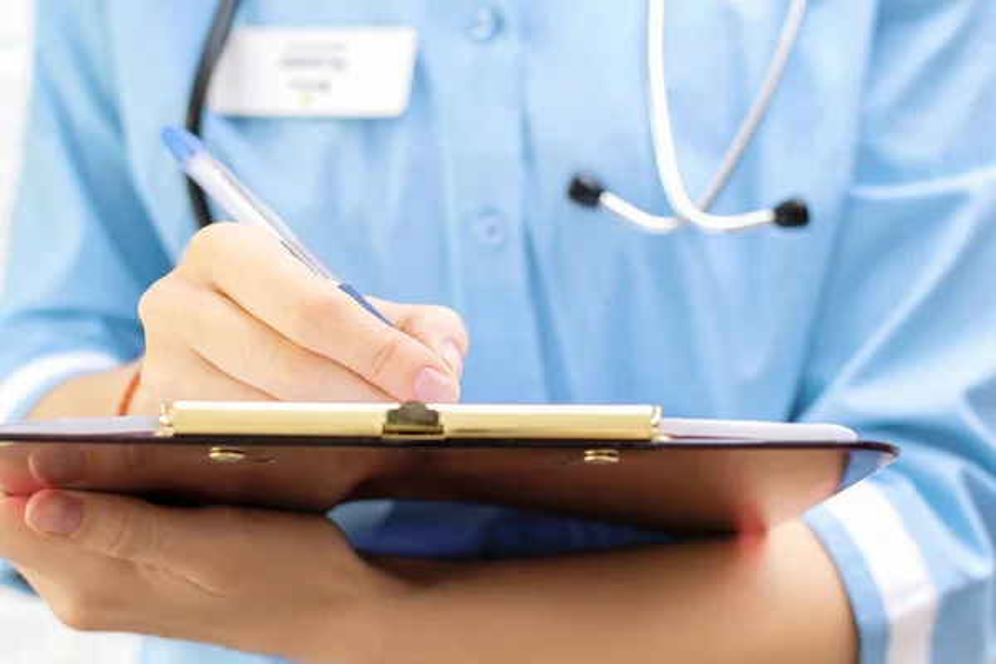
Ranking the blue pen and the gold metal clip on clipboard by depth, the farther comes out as the blue pen.
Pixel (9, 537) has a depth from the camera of 449 mm.
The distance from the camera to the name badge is 597 mm.
